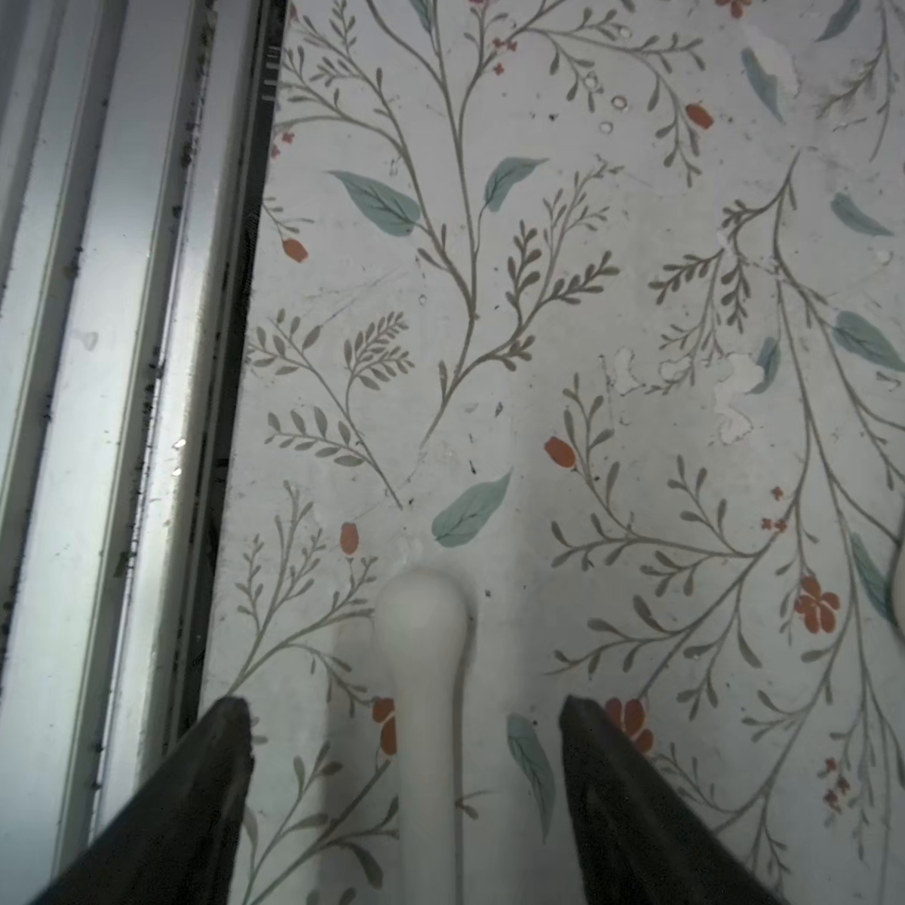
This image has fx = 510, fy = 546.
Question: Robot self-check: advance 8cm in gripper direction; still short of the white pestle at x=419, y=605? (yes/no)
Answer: no

